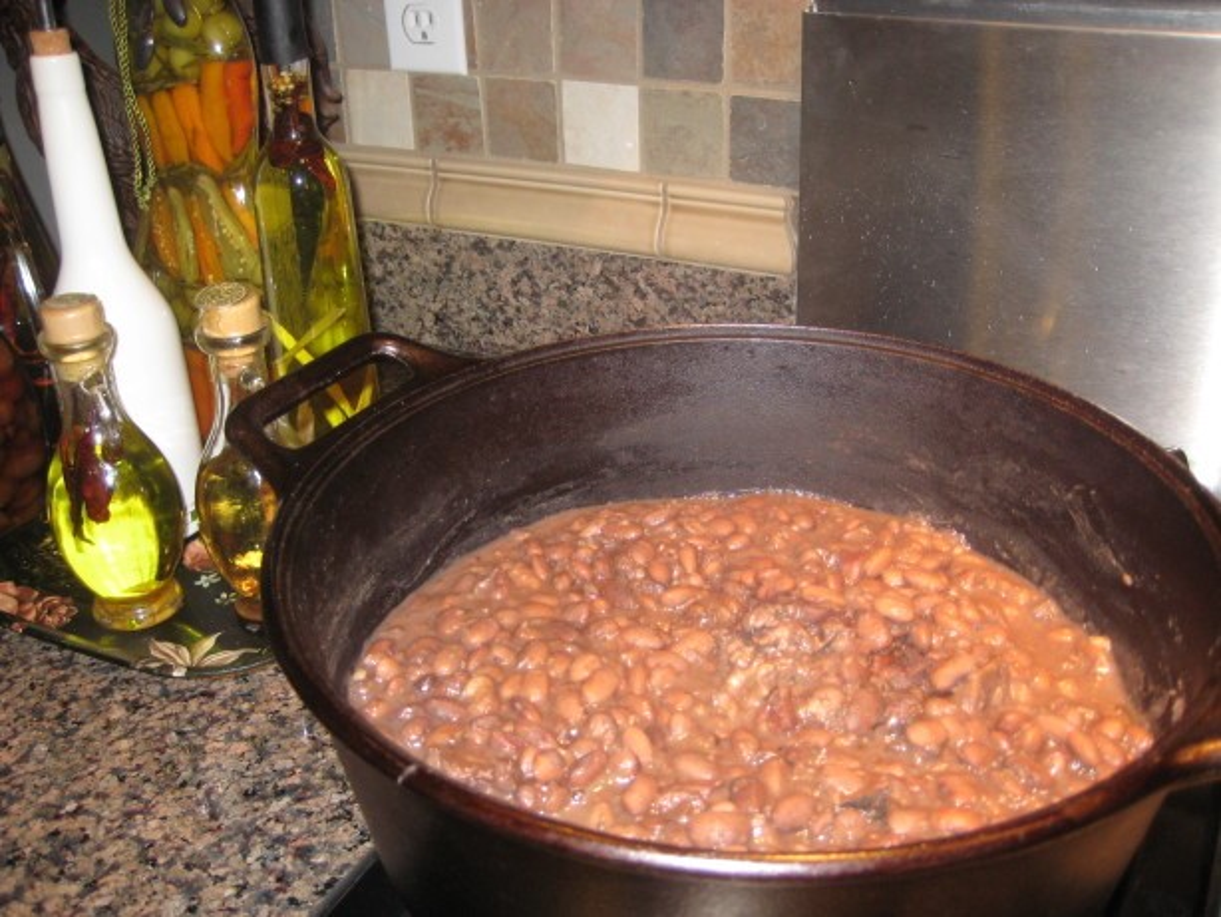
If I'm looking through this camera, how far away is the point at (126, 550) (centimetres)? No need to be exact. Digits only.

90

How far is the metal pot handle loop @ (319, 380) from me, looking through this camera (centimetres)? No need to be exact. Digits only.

84

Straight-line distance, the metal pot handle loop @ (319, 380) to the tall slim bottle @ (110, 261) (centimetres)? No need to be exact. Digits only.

16

